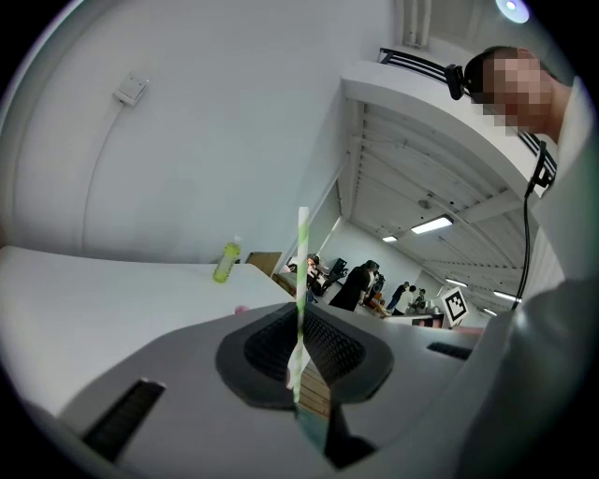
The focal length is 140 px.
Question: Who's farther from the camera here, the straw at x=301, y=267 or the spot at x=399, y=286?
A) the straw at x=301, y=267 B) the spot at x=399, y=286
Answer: B

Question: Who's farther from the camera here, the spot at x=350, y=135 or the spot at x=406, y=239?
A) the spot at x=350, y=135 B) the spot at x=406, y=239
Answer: B

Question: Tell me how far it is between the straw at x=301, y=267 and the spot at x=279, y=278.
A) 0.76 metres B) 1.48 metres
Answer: B

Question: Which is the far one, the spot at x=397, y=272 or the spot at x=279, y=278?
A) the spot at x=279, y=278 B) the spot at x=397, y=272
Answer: B

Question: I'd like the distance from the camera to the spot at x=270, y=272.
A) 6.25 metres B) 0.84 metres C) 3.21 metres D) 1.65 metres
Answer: D

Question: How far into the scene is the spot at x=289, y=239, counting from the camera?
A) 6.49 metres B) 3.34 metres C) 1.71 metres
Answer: C

